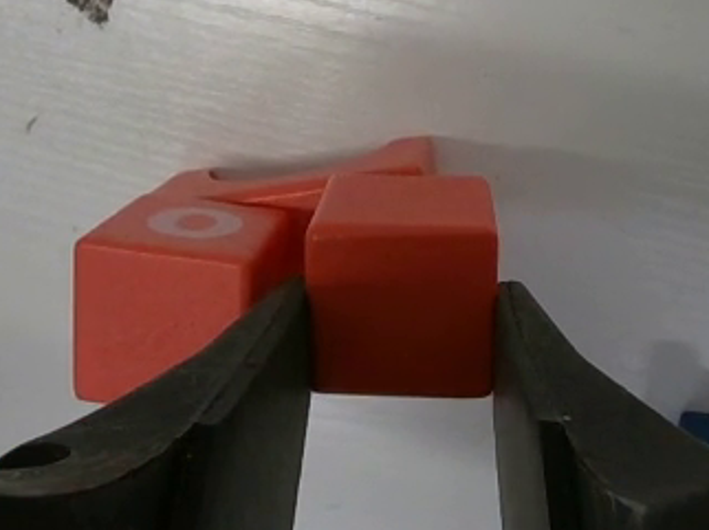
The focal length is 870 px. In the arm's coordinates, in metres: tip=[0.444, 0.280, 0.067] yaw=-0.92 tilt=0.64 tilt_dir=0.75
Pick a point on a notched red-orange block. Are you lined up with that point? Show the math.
Notched red-orange block: pixel (404, 247)
Going straight down, the gripper lands at: (401, 302)
Offset right in the picture: about 0.002 m
Offset up in the picture: about 0.013 m
Picture right, in the arm's axes = (cos(yaw), sin(yaw)) = (cos(-0.92), sin(-0.92)) = (0.606, -0.796)
Picture up, in the arm's axes = (-sin(yaw), cos(yaw)) = (0.796, 0.606)
Move = offset right * picture right + offset up * picture up = 0.002 * (0.606, -0.796) + 0.013 * (0.796, 0.606) = (0.012, 0.006) m
Target = tip + move = (0.444, 0.280) + (0.012, 0.006) = (0.456, 0.286) m
Length of the move = sqrt(0.012^2 + 0.006^2) = 0.013 m
Lined up (within 0.02 m)? 0.013 < 0.02, so yes
